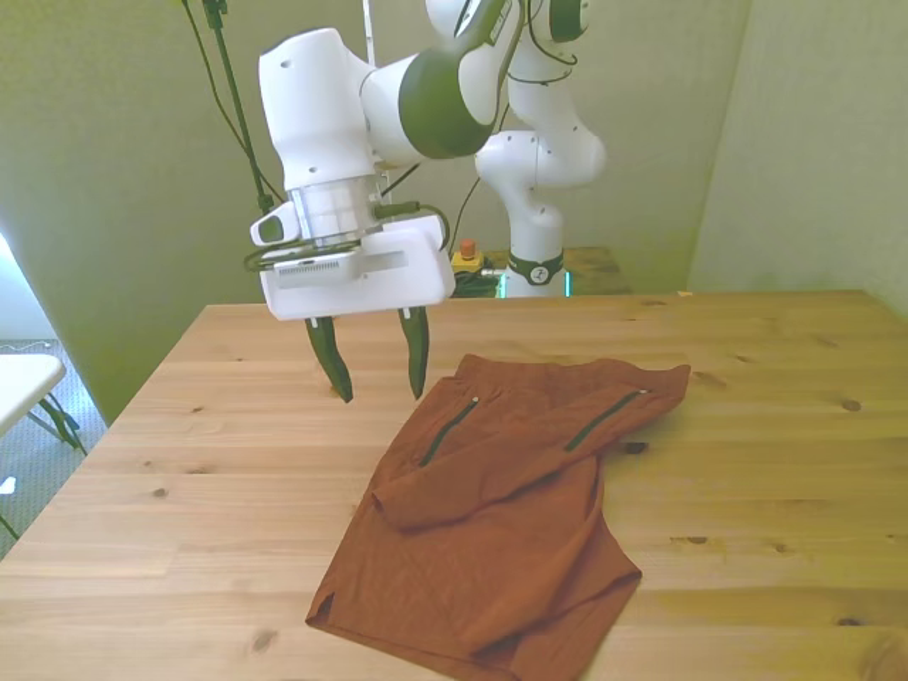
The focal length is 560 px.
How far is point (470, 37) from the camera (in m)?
0.512
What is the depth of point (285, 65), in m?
0.471
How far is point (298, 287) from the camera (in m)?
0.566
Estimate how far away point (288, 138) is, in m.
0.490
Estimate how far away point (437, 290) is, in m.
0.524
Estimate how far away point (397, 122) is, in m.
0.515
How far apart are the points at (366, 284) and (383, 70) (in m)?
0.201
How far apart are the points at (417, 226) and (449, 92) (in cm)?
11.6
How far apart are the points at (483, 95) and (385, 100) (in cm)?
9.0
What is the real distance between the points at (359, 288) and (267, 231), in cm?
10.2
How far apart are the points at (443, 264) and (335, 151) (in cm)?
13.7
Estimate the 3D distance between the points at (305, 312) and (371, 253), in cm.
10.0
